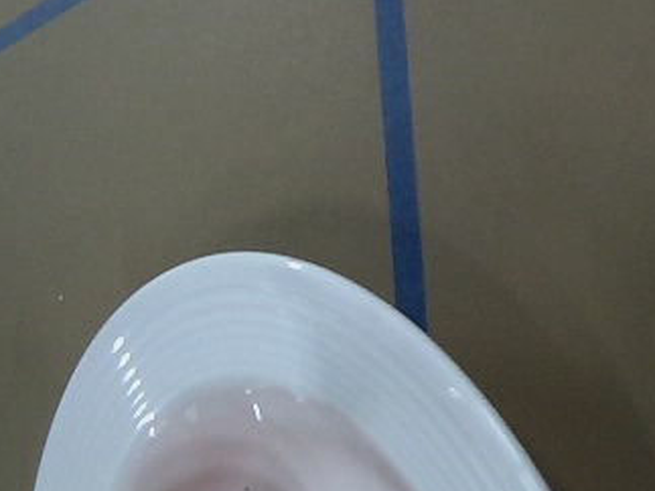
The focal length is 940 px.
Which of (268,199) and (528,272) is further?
(268,199)

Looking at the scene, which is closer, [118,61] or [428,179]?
[428,179]

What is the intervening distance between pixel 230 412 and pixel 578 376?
0.095 metres

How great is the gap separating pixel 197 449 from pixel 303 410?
52mm

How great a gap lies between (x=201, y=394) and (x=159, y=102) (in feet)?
0.378

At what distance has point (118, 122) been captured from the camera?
343 millimetres

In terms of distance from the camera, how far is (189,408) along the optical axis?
25.7 cm

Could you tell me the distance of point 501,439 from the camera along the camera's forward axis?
0.552 ft

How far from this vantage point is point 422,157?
0.230 meters

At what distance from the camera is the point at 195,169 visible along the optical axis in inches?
12.03

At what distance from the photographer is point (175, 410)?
26.0 centimetres

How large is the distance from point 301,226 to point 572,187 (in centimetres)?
9.1

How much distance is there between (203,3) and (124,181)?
7.3 centimetres

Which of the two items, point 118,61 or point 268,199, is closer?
point 268,199

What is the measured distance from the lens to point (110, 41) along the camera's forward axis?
34.7 cm

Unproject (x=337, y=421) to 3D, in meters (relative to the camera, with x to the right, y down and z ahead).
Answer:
(0.002, 0.039, 0.214)

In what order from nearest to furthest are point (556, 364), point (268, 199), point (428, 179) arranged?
point (556, 364) < point (428, 179) < point (268, 199)

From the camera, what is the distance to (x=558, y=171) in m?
0.200

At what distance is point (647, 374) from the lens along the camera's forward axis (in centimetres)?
18.4

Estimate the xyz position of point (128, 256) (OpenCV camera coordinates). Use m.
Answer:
(-0.069, 0.004, 0.336)

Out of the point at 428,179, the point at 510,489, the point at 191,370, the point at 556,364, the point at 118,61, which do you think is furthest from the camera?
the point at 118,61

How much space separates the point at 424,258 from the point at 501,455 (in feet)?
0.231

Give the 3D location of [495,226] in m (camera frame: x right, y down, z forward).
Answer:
(0.039, -0.004, 0.213)
